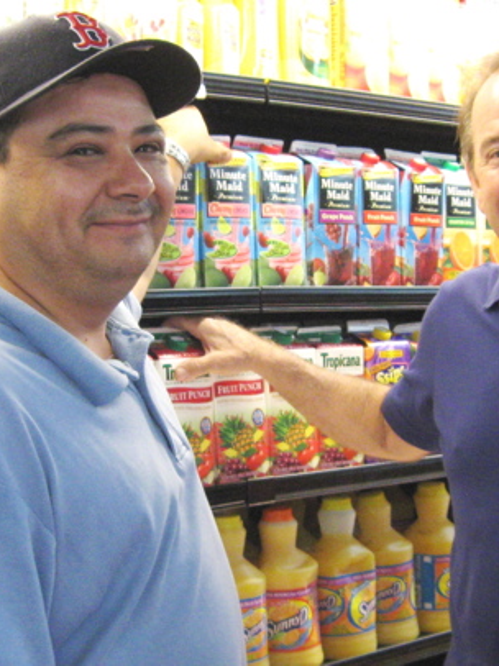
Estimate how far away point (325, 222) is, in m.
2.12
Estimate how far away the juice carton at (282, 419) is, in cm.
204.7
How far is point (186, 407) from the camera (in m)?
1.92
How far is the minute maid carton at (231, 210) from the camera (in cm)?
197.0
